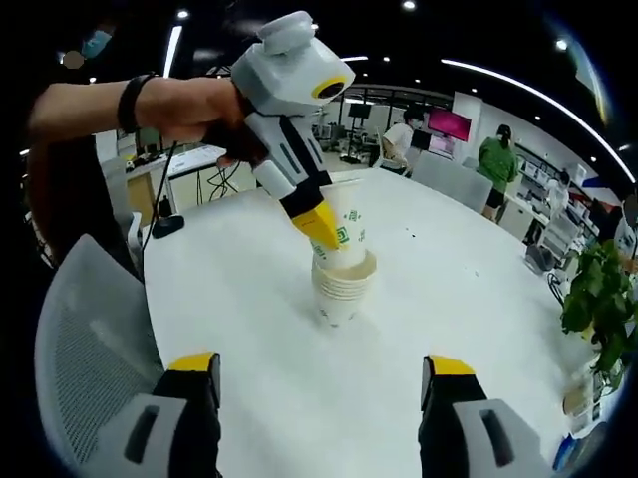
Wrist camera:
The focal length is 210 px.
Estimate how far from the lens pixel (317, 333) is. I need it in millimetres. about 284 mm
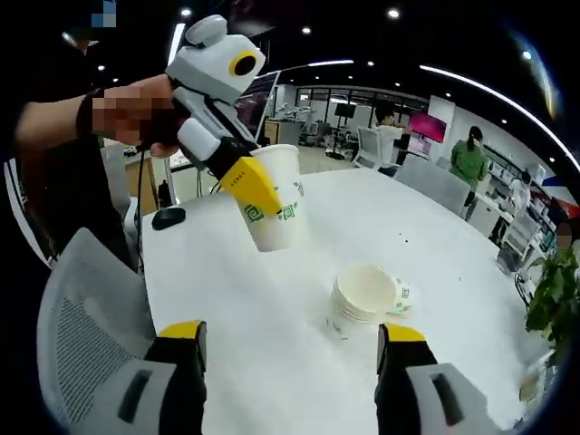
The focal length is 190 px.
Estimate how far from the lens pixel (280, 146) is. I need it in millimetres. about 145 mm
